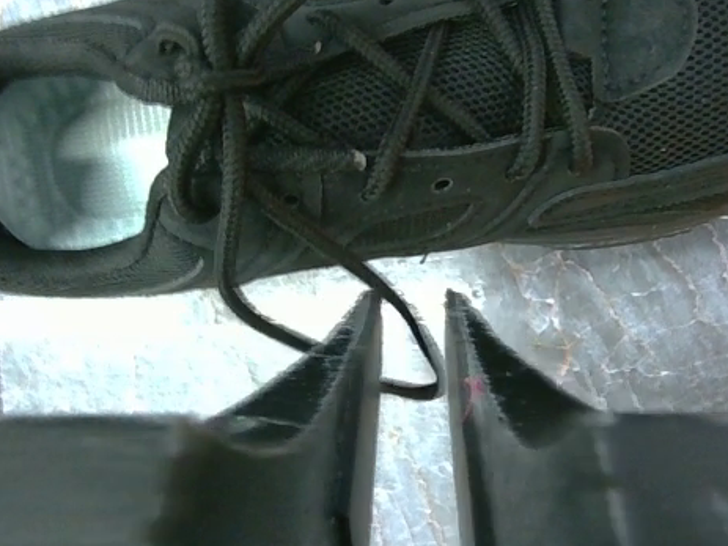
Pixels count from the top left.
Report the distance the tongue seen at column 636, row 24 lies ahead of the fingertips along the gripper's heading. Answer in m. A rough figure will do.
About 0.04 metres.
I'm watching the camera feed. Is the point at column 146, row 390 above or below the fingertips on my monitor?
In the picture, the point at column 146, row 390 is below the fingertips.
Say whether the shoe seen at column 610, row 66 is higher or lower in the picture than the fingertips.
In the picture, the shoe seen at column 610, row 66 appears higher than the fingertips.
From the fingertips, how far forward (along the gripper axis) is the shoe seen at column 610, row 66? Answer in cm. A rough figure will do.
Around 3 centimetres forward.
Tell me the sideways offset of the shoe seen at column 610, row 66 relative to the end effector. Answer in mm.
I'd say 43 millimetres to the right.
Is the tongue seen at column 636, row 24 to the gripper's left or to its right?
Confirmed: right.
